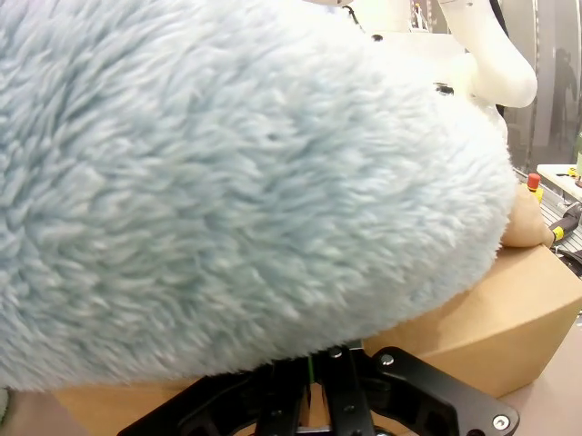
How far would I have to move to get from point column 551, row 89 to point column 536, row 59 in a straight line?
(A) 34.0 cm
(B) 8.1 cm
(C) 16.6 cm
A
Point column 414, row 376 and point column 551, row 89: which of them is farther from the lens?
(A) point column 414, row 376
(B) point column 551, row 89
B
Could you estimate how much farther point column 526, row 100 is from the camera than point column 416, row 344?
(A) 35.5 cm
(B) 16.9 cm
A
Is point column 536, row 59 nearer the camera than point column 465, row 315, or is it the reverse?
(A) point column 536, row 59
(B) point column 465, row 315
B
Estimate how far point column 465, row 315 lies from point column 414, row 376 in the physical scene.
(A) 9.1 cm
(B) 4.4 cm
A
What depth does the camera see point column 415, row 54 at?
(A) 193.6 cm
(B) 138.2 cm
A
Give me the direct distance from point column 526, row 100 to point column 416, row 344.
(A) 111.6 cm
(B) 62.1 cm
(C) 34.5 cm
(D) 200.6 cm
B
